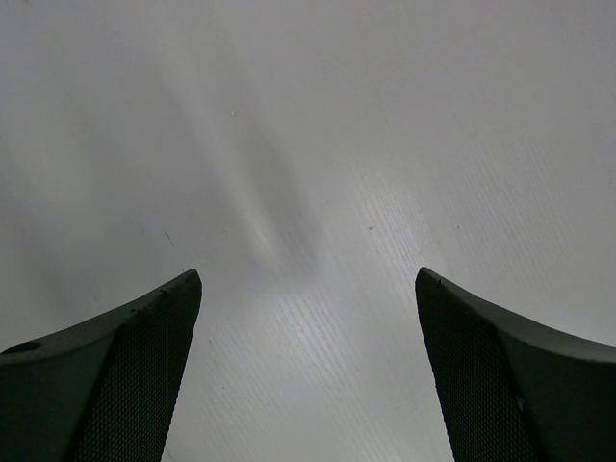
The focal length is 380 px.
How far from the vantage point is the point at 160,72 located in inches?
8.60

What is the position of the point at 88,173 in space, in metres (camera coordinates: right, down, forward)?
(-0.130, -0.040, 0.214)

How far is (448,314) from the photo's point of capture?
11.5cm

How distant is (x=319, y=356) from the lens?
0.252 meters

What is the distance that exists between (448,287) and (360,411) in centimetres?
17.3

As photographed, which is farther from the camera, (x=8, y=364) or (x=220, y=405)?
(x=220, y=405)

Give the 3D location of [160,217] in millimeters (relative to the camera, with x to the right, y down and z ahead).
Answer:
(-91, -15, 226)

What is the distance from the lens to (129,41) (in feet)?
0.694

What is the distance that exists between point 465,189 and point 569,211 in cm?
9.4

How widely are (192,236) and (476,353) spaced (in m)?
0.182

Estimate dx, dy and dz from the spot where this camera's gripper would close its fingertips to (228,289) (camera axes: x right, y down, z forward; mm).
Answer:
(-50, 13, 88)

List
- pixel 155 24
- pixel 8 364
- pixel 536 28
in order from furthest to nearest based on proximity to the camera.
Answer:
pixel 536 28
pixel 155 24
pixel 8 364

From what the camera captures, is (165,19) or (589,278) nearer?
(165,19)

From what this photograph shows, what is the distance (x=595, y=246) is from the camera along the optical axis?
29.5 cm

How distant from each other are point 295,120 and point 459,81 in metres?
0.123

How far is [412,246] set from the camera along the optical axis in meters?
0.263

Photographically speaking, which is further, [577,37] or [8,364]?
[577,37]

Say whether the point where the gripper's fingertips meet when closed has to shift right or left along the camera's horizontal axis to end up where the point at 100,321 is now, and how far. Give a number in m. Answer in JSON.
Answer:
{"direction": "left", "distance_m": 0.051}

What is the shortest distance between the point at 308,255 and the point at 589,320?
0.798 feet

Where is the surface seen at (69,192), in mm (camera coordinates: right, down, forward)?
(-139, -30, 212)

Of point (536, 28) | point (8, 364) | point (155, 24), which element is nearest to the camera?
point (8, 364)

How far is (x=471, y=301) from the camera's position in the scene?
0.106 m

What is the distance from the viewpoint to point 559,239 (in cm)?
28.6

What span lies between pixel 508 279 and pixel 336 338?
0.141 meters

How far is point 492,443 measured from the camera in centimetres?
8.8

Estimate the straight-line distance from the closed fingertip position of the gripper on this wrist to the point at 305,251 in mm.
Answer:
98

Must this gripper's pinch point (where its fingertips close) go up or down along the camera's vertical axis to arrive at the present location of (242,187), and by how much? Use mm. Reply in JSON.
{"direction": "up", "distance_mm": 53}
